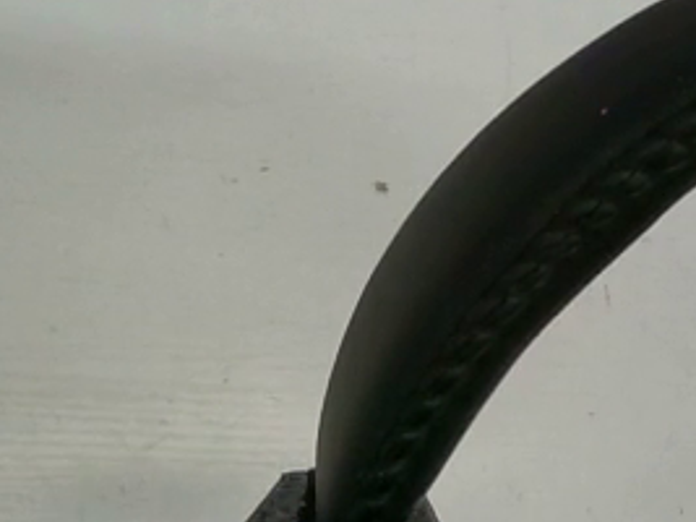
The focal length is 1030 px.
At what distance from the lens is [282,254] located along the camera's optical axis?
1.511 feet

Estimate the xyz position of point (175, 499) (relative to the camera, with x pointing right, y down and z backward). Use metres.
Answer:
(-0.070, 0.098, -0.415)

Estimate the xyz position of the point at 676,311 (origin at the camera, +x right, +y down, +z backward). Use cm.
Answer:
(17.1, 2.7, -52.5)

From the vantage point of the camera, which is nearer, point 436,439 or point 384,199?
point 436,439

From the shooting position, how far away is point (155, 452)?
1.371ft

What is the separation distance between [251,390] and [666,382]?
0.216 meters

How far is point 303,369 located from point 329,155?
0.101 metres

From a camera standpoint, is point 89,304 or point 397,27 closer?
point 89,304

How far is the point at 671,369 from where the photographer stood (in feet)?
1.688

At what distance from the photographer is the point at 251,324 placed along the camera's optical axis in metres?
0.447

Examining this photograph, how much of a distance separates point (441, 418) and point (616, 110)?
0.033 meters

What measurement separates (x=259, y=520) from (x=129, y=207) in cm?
33.6

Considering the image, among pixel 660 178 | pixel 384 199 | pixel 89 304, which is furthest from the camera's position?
pixel 384 199

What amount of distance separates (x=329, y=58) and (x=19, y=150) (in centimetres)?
14.9

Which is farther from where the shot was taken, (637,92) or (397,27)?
(397,27)

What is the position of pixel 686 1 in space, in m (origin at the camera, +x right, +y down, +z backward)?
(0.032, -0.024, -0.099)

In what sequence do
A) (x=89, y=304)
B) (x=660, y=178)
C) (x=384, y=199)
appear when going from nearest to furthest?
(x=660, y=178) → (x=89, y=304) → (x=384, y=199)

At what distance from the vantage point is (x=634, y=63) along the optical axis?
0.313 feet

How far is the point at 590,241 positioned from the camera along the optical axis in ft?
0.302

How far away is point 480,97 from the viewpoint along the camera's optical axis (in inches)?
20.42

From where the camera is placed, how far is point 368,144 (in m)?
0.490

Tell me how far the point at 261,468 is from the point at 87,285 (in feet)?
0.343

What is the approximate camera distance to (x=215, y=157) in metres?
0.462
